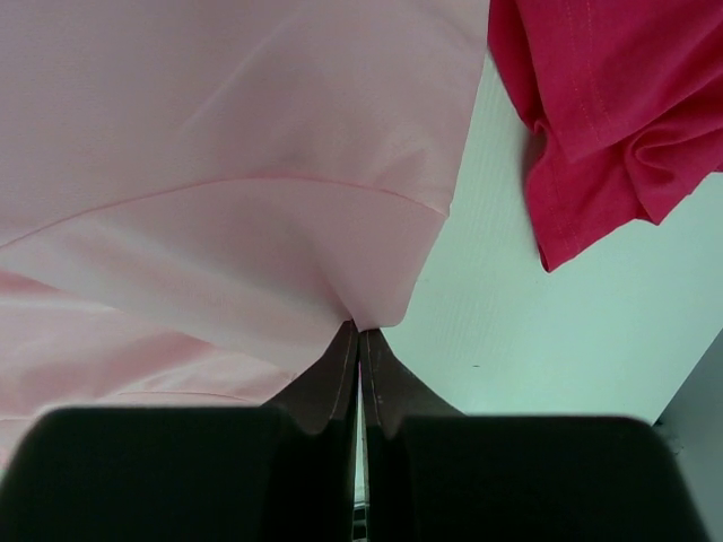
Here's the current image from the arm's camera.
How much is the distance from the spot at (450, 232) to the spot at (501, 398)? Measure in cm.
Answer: About 18.3 cm apart.
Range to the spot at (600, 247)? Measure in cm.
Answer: About 28.7 cm.
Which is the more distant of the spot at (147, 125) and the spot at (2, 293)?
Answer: It would be the spot at (2, 293).
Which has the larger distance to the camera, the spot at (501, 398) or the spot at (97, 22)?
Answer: The spot at (501, 398), by depth.
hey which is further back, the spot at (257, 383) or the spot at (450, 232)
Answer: It's the spot at (257, 383).
